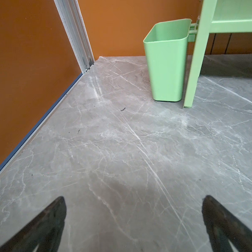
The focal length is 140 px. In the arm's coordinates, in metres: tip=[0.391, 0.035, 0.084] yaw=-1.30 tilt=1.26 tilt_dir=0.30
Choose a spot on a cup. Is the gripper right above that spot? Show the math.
Cup: at (166, 61)
Spot straight below the gripper: (140, 230)
Gap right in the image: about 0.051 m
Gap up in the image: about 0.172 m
Image right, in the arm's axes = (cos(yaw), sin(yaw)) = (cos(-1.30), sin(-1.30)) = (0.267, -0.964)
Image up, in the arm's axes = (-sin(yaw), cos(yaw)) = (0.964, 0.267)
Move = gap right * image right + gap up * image up = 0.051 * (0.267, -0.964) + 0.172 * (0.964, 0.267) = (0.179, -0.003) m
Goal = tip + move = (0.391, 0.035) + (0.179, -0.003) = (0.570, 0.032) m
Distance to move = sqrt(0.179^2 + (-0.003)^2) = 0.179 m
Lined up (within 0.02 m)? 0.179 >= 0.02, so no
